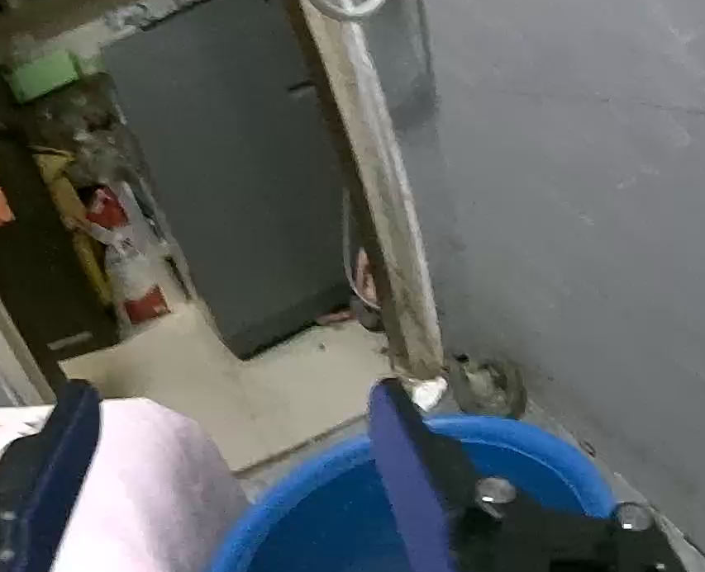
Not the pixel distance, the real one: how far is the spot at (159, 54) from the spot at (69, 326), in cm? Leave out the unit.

100.0

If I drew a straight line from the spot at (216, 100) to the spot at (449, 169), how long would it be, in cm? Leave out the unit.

54.0

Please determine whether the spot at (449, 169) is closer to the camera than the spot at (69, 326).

yes

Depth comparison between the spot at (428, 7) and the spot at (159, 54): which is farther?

spot at (159, 54)

